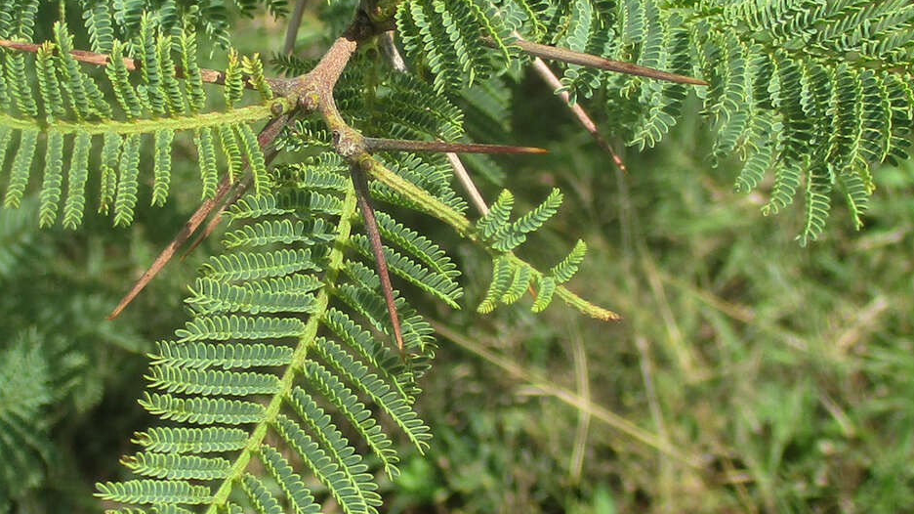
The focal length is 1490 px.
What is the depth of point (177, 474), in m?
0.26
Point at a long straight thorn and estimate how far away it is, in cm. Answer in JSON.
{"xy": [201, 217], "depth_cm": 25.4}
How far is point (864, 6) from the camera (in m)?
0.28
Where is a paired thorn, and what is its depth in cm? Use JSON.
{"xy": [377, 251], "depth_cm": 25.0}
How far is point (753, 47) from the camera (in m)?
0.29
